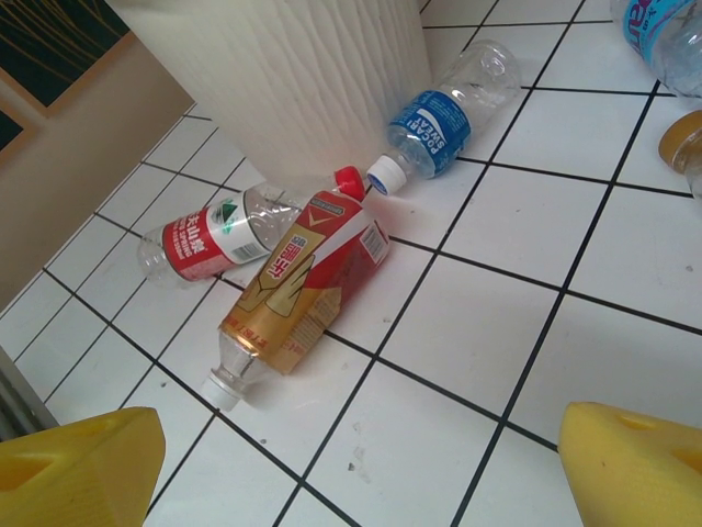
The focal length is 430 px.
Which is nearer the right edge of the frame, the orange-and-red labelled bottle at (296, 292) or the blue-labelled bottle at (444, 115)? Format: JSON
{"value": "the blue-labelled bottle"}

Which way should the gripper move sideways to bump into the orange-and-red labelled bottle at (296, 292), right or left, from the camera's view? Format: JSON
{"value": "left"}

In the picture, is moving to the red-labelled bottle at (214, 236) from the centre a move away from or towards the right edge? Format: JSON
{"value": "away from"}

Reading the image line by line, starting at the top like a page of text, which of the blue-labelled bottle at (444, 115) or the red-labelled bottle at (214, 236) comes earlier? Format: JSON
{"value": "the blue-labelled bottle"}

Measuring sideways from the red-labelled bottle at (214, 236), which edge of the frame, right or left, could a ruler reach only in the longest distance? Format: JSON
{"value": "right"}

